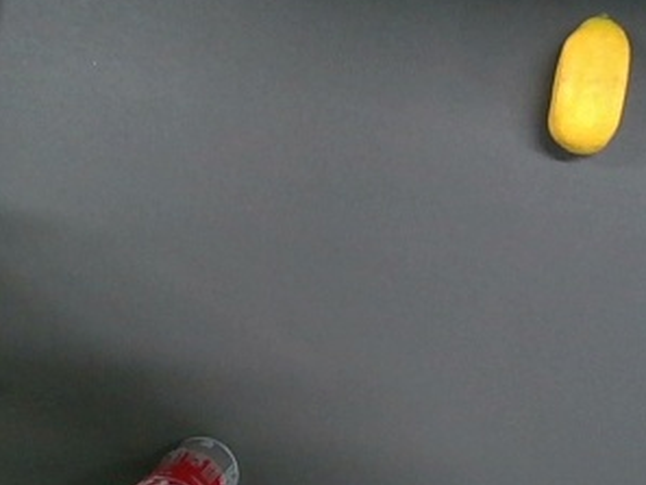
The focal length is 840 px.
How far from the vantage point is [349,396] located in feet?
1.961

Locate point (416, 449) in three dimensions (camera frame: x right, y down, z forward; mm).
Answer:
(67, 148, 594)

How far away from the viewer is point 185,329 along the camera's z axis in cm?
61.1

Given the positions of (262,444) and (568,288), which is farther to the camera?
(262,444)

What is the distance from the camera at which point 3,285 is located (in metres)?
0.628

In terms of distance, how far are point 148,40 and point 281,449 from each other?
30.5cm

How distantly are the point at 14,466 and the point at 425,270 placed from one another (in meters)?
0.337

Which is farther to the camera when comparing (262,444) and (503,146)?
(262,444)

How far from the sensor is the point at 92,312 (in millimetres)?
620

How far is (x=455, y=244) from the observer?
1.904 feet

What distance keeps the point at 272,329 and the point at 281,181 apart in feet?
0.345

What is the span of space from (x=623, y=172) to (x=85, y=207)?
1.244ft

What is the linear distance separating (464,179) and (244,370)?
207mm

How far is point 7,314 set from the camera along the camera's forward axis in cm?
62.9

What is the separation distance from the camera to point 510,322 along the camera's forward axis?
579 millimetres

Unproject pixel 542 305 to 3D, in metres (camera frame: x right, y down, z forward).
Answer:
(0.154, 0.044, 0.575)

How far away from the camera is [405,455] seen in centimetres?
59.5

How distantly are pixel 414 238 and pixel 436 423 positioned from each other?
13.3cm

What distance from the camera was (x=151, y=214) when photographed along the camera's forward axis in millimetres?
609

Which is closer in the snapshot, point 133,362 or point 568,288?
point 568,288

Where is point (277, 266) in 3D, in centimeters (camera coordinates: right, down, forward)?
(-3.1, 1.7, 59.8)
